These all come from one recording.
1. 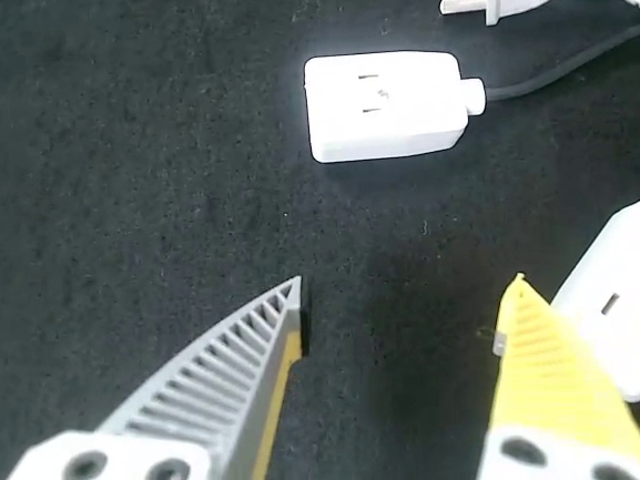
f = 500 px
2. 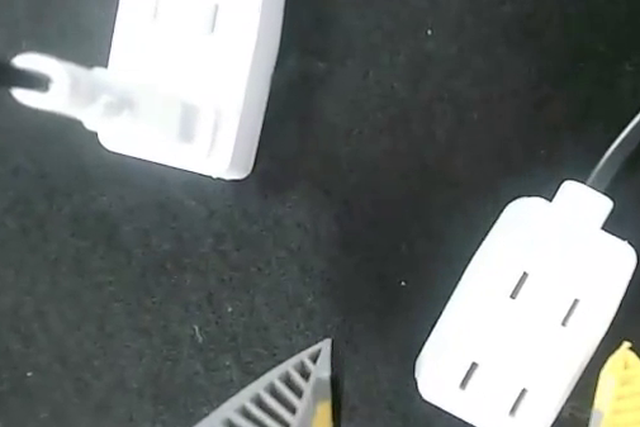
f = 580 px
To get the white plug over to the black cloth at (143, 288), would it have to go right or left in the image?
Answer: Left
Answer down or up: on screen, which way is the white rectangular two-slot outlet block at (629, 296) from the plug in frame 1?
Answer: Down
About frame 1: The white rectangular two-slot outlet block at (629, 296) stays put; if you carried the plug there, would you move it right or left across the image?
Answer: Right
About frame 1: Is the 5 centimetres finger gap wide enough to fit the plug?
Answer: Yes
